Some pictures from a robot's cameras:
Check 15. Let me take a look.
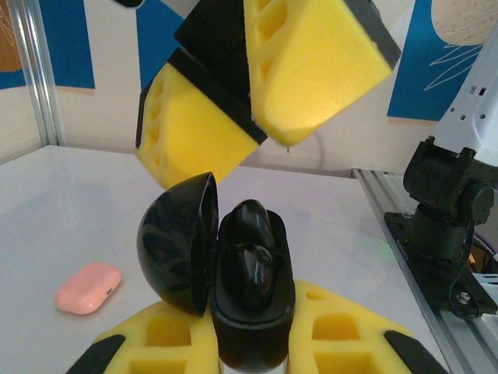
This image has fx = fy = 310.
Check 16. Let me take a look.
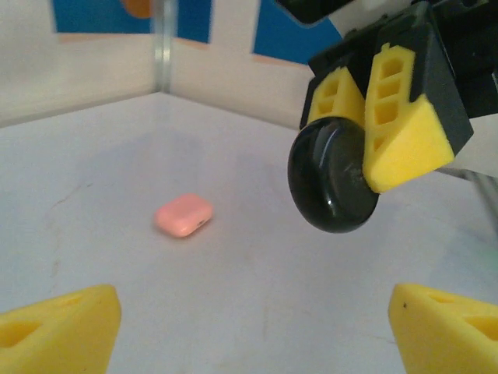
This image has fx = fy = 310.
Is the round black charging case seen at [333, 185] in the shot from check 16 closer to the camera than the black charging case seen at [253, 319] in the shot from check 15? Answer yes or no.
No
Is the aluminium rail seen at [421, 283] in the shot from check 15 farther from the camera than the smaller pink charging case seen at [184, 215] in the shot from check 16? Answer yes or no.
Yes
